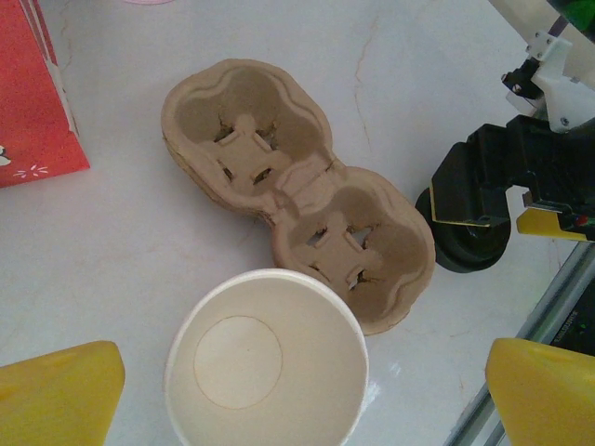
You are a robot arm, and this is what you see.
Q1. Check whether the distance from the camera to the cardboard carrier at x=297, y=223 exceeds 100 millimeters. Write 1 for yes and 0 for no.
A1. 1

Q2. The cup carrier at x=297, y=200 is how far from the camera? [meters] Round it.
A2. 0.24 meters.

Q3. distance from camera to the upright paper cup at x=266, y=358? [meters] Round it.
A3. 0.26 meters.

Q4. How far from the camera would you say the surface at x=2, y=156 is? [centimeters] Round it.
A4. 21 centimeters.

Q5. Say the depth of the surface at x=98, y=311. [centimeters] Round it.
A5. 24 centimeters.

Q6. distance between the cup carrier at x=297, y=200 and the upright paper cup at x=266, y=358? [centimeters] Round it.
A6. 11 centimeters.

